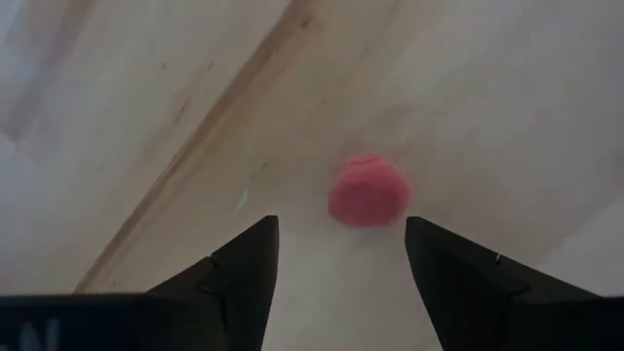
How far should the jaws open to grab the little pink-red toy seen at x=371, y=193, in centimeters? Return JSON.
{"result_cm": 2.8}
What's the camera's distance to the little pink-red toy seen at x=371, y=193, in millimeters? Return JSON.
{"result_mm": 117}
